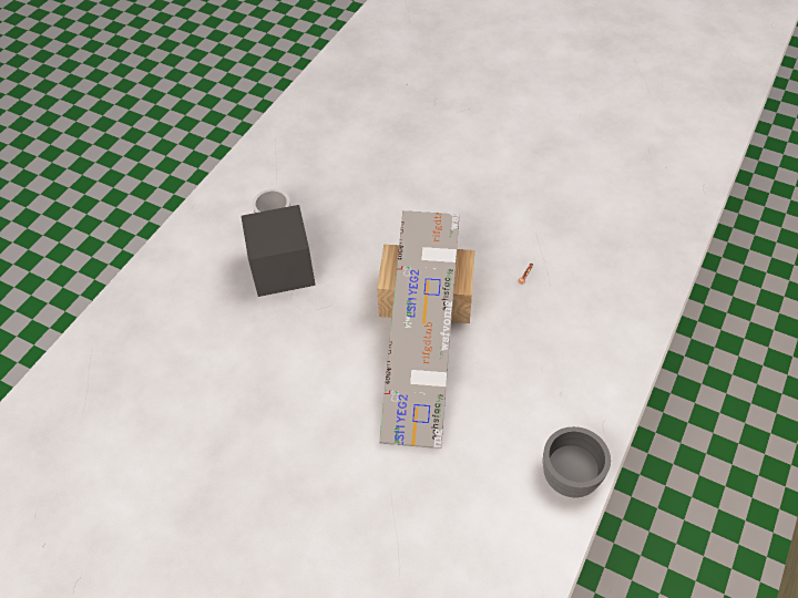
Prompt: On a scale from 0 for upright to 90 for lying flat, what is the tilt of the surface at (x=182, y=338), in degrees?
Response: 90

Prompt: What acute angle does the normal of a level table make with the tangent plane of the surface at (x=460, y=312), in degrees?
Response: 0

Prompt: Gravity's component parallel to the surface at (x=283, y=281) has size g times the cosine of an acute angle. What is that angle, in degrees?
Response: 0

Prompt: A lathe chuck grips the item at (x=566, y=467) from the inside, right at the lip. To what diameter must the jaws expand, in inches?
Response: 1.7

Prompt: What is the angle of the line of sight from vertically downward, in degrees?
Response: 37

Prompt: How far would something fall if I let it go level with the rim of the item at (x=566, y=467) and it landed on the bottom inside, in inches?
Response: 0.8

